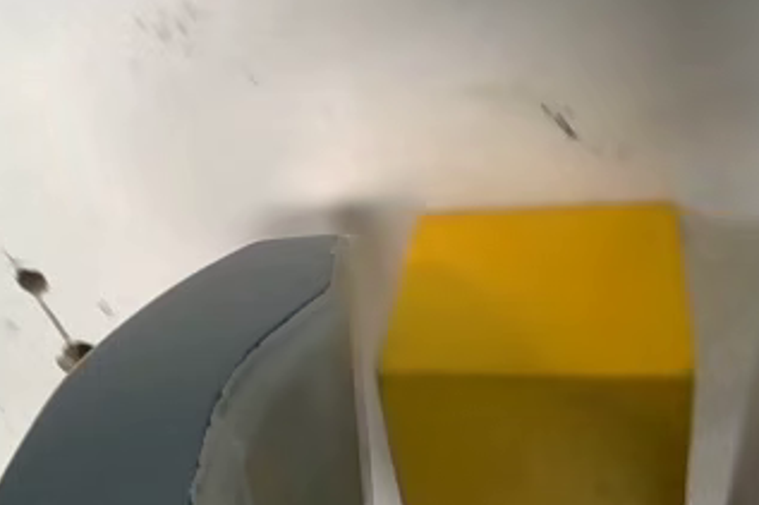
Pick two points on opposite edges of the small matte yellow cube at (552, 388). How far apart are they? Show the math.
Actual size ≈ 3.7 cm
Opposite edges: (381, 388), (690, 388)
Apparent size = 690 - 381 = 309 px
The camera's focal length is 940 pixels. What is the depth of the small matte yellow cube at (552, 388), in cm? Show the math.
Depth = focal length * actual size / apparent size = 940 * 3.7 / 309 = 11.3 cm
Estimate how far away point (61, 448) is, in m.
0.088
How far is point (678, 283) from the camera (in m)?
0.122
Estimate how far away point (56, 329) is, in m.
0.185
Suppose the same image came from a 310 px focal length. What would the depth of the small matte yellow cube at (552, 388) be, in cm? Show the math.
Depth = focal length * actual size / apparent size = 310 * 3.7 / 309 = 3.7 cm
